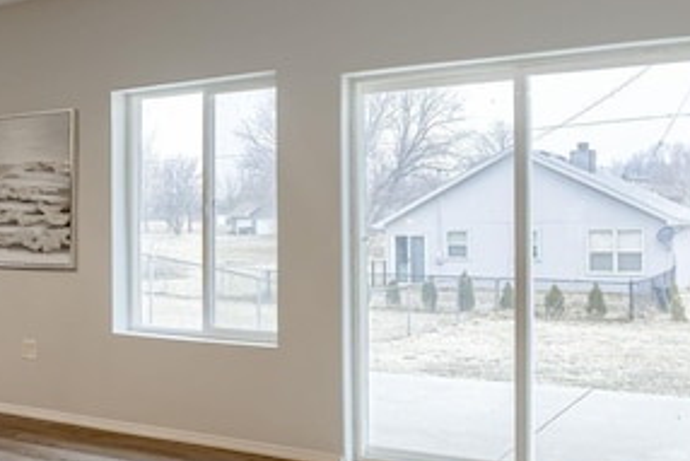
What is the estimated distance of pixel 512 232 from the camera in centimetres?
374

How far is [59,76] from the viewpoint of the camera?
513 centimetres

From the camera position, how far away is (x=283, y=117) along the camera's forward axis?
4252 mm

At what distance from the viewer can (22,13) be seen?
531 centimetres

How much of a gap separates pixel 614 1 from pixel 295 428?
262cm

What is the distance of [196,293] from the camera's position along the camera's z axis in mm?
4752

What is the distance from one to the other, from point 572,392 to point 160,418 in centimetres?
242

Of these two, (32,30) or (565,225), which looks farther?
(32,30)

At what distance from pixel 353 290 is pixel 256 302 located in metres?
0.66

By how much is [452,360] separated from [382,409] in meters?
0.49

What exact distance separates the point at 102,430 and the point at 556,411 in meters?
2.76

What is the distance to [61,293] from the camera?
5.11m

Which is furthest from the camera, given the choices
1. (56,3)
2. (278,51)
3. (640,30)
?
(56,3)

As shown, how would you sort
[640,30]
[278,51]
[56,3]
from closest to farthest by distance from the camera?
[640,30] → [278,51] → [56,3]

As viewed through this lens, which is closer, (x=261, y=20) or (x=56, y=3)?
(x=261, y=20)

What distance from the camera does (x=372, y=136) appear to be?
4137 mm

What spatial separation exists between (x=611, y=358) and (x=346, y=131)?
1.71 m

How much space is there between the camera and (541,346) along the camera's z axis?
12.1ft

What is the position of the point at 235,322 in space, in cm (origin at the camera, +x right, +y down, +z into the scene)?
(-63, 53, 460)

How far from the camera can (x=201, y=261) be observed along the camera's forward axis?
4.73 m

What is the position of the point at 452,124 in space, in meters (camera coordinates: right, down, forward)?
(0.53, -0.52, 3.92)

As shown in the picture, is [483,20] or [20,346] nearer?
[483,20]

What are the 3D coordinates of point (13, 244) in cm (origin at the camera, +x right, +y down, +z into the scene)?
(-219, 10, 531)
